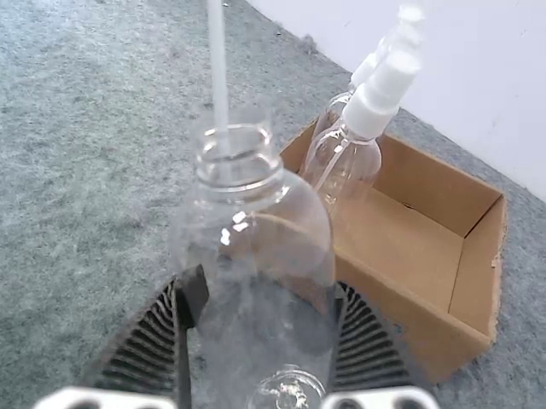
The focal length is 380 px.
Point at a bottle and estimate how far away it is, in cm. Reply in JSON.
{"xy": [258, 285], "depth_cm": 12.1}
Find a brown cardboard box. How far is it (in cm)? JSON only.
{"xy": [420, 249], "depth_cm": 30.9}
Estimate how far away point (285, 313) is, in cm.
11.8
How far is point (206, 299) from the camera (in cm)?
11.6
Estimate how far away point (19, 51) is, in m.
0.36
